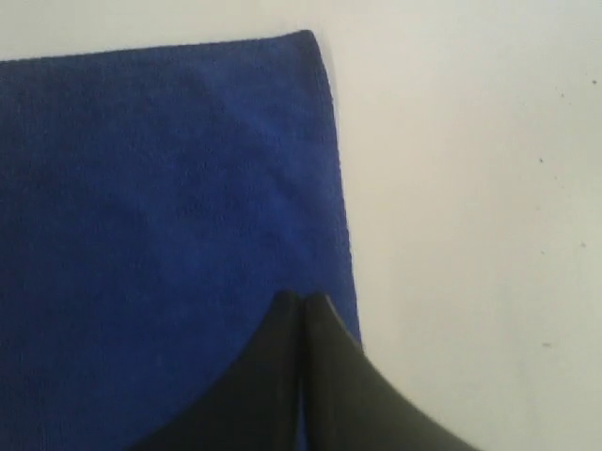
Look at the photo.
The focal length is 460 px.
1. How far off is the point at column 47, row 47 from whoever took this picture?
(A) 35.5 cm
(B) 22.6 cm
B
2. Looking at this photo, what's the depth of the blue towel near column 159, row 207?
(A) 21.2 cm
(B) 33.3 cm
A
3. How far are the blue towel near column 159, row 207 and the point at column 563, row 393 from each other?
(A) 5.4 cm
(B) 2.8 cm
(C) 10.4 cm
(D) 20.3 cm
D
